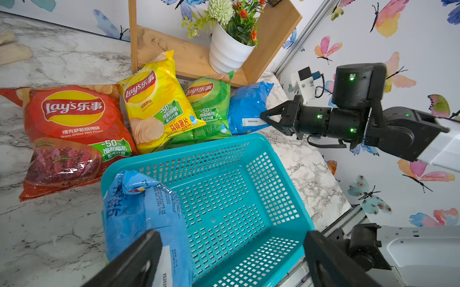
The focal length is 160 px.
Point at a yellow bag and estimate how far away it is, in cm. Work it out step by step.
Location: (162, 116)
Opposite edges: (141, 69), (172, 137)
Size in the image = √((172 − 141)² + (137 − 69)²) = 75 px
Actual size ≈ 16.4 cm
Depth = focal length × actual size / size in the image = 160 × 16.4 / 75 = 35.0 cm
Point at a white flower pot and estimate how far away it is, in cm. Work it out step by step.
Location: (229, 53)
Opposite edges: (210, 44), (243, 63)
Size in the image = √((243 − 210)² + (63 − 44)²) = 38 px
Actual size ≈ 10.4 cm
Depth = focal length × actual size / size in the image = 160 × 10.4 / 38 = 43.8 cm
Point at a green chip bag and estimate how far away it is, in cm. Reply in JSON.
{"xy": [208, 91], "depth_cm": 40.3}
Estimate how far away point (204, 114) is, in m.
0.363
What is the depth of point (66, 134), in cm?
25.4
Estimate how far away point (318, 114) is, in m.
0.297
